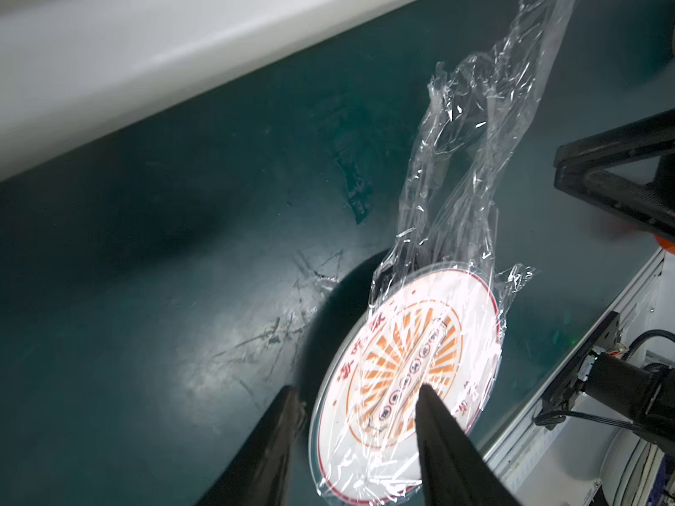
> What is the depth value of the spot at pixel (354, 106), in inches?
About 5.7 inches.
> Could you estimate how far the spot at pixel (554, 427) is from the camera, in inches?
About 14.9 inches.
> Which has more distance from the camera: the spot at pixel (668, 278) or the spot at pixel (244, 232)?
The spot at pixel (668, 278).
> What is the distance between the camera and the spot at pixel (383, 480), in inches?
About 8.2 inches.
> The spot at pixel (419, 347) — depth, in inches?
About 7.9 inches.
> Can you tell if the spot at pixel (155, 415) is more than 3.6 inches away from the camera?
Yes.
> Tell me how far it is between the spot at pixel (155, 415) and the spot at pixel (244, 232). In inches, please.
About 3.5 inches.
